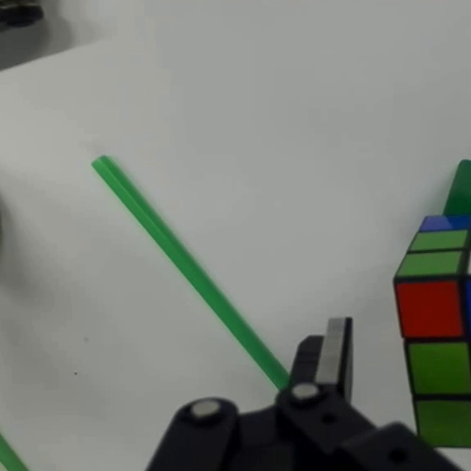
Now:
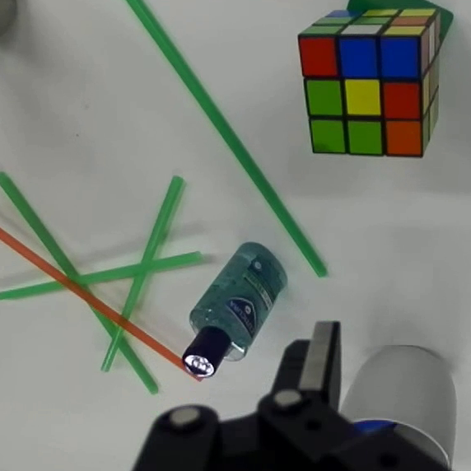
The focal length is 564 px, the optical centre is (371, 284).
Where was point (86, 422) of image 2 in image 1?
out of view
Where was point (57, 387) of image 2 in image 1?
out of view
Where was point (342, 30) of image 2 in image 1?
[468, 265]
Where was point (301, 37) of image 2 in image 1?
[400, 281]
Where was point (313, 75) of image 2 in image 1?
[420, 336]
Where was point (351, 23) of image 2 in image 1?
out of view
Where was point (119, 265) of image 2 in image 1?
out of view
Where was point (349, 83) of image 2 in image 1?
out of view
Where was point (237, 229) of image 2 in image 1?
out of view
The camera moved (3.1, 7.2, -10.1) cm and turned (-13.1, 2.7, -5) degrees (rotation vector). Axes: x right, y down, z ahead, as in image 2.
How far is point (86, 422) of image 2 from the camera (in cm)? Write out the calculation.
Match in image 1: out of view, so can't triangulate
Depth ≈ 65.1 cm
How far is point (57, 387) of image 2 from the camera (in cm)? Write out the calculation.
Match in image 1: out of view, so can't triangulate
Depth ≈ 61.9 cm
